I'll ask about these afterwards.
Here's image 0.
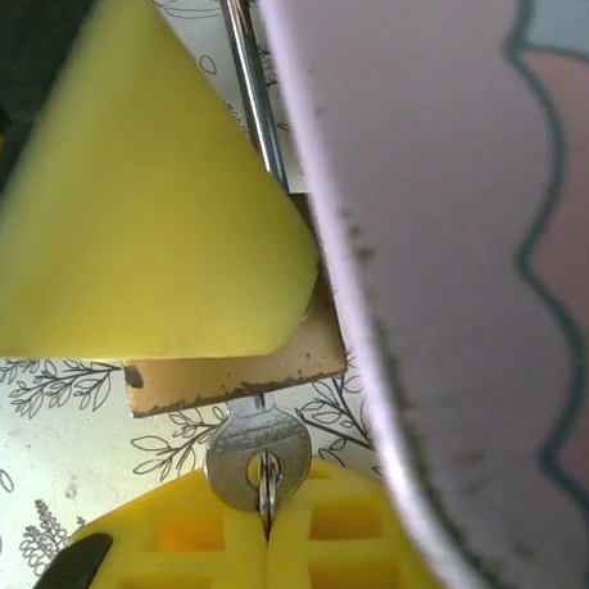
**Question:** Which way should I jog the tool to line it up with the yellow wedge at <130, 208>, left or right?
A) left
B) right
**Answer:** A) left

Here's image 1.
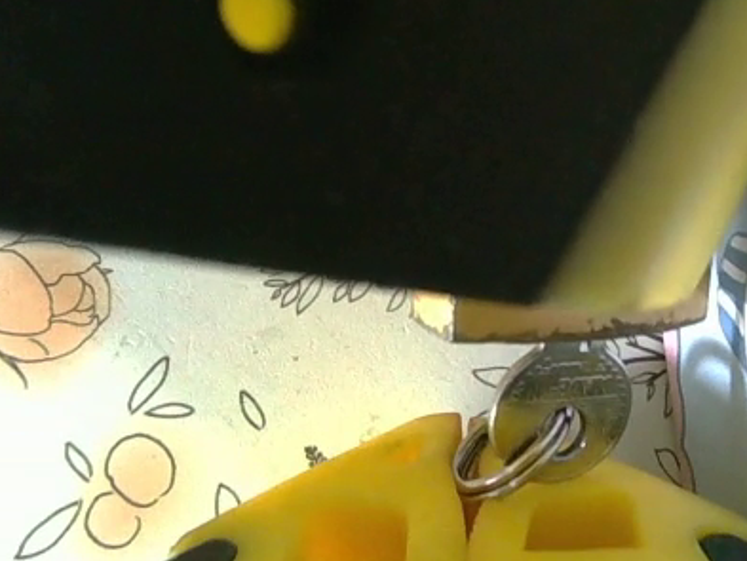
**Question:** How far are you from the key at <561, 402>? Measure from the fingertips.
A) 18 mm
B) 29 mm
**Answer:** B) 29 mm

